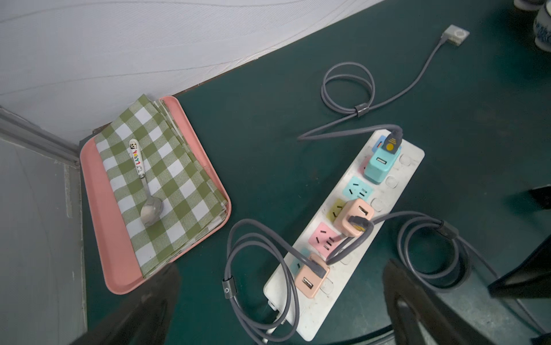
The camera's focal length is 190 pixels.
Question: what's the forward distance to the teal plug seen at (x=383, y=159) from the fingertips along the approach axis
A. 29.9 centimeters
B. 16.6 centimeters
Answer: B. 16.6 centimeters

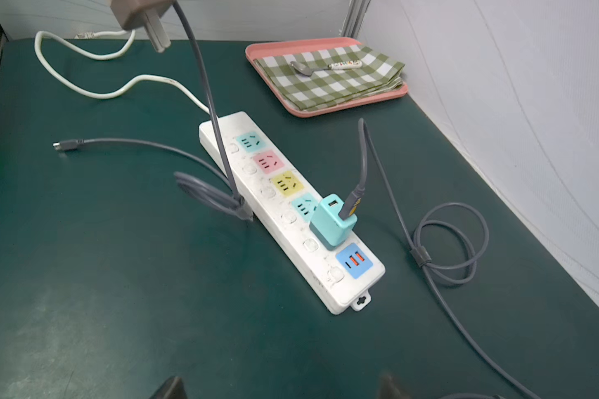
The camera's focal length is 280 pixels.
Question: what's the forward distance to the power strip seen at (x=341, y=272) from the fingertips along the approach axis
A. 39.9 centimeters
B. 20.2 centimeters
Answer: B. 20.2 centimeters

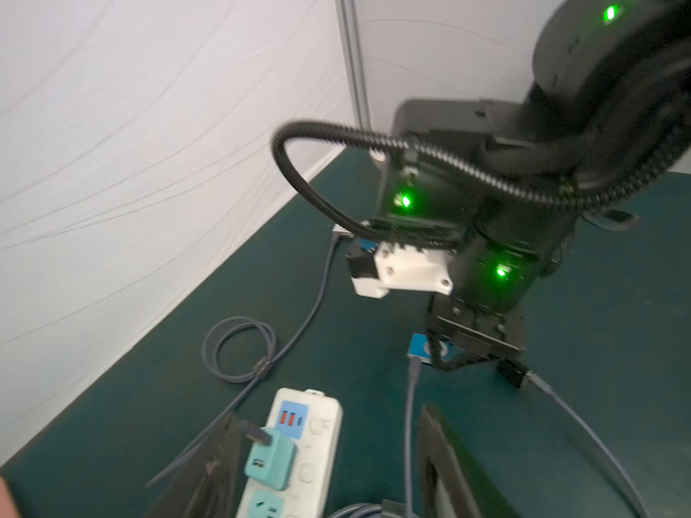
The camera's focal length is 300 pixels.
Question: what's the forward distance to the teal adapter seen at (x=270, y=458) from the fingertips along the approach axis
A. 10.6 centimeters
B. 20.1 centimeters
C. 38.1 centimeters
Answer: A. 10.6 centimeters

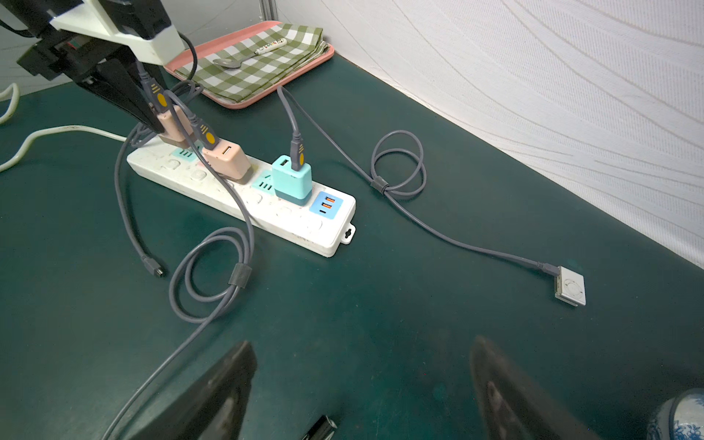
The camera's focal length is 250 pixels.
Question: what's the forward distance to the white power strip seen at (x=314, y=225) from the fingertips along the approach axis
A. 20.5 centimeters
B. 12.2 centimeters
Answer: A. 20.5 centimeters

